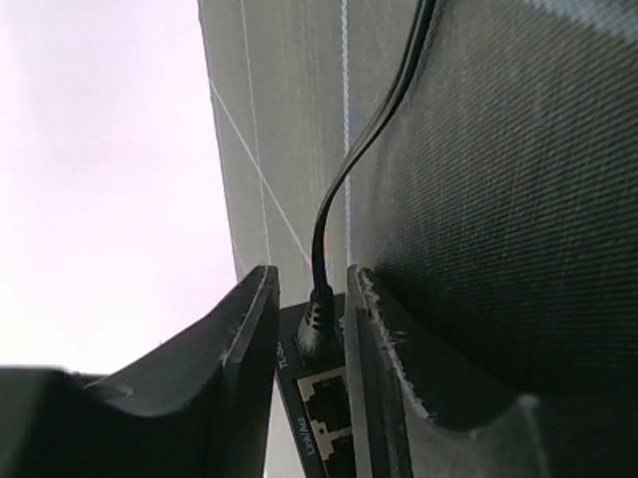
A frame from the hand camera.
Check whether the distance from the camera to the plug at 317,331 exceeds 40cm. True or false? false
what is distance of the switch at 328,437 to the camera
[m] roughly 0.15m
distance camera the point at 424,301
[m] roughly 0.12m
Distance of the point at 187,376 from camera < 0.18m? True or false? true
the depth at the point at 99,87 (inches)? roughly 15in
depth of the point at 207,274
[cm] roughly 49cm
